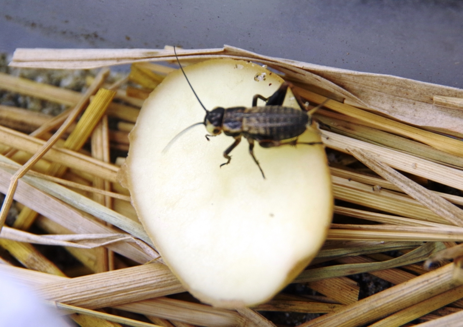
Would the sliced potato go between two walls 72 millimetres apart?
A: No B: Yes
B

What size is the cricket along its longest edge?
24 millimetres

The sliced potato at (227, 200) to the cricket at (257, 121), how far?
16 millimetres

